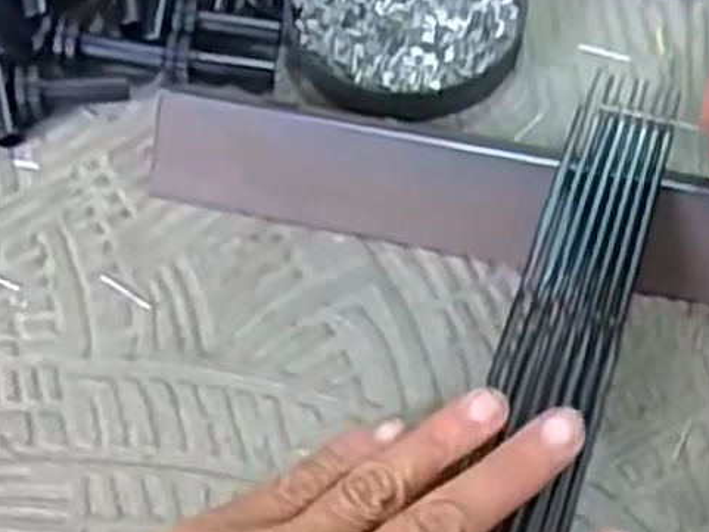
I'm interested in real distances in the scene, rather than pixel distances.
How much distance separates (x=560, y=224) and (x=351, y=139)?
0.076m

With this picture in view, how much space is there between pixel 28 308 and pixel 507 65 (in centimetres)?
18.4

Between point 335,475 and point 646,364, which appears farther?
point 646,364

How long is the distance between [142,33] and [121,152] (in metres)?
0.053

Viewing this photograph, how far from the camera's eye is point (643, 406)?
332 millimetres

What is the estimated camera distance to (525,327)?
324mm

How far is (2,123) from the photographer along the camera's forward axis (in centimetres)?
38.8

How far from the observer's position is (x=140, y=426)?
0.334 m

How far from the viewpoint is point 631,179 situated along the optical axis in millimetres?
340

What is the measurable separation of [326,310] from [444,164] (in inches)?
2.43

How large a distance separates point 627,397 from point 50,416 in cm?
17.5

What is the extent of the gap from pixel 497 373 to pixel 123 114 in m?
0.168

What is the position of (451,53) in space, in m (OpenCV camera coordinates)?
(0.035, -0.076, 0.399)

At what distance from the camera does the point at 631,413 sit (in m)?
0.331

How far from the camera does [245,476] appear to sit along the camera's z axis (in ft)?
1.067

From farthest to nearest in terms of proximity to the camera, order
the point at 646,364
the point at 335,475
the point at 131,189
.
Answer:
the point at 131,189, the point at 646,364, the point at 335,475

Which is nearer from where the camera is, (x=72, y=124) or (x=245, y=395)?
(x=245, y=395)

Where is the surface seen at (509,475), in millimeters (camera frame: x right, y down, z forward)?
(41, 56, 290)

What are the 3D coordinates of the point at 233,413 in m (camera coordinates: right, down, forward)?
(-0.037, 0.045, 0.335)

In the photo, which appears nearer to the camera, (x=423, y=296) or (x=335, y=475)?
(x=335, y=475)

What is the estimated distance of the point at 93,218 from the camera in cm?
37.3

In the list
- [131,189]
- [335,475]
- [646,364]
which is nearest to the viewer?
[335,475]

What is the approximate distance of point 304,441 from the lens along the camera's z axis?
1.078ft
